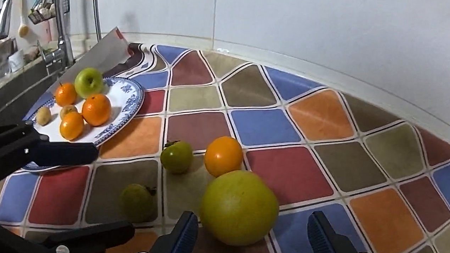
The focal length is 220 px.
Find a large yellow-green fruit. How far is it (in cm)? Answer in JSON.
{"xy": [238, 211], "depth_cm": 12.2}
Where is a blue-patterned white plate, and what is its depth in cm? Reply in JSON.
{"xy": [124, 93], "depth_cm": 26.9}
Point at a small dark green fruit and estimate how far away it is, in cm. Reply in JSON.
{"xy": [177, 152], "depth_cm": 17.5}
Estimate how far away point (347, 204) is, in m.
0.181
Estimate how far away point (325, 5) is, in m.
0.215
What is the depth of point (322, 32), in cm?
24.1
